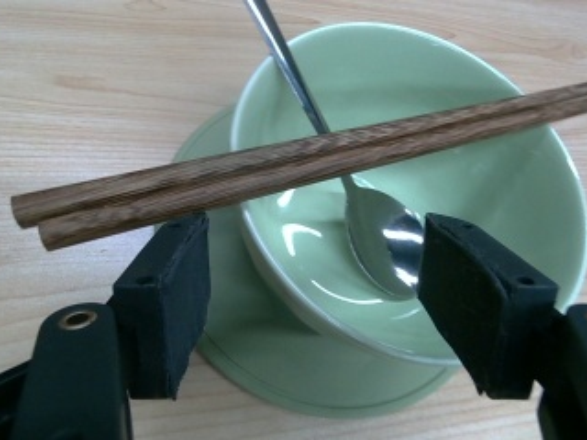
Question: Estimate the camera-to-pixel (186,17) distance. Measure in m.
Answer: 0.22 metres

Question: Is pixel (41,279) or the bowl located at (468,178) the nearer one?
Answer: pixel (41,279)

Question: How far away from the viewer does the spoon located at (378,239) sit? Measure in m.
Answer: 0.15 metres

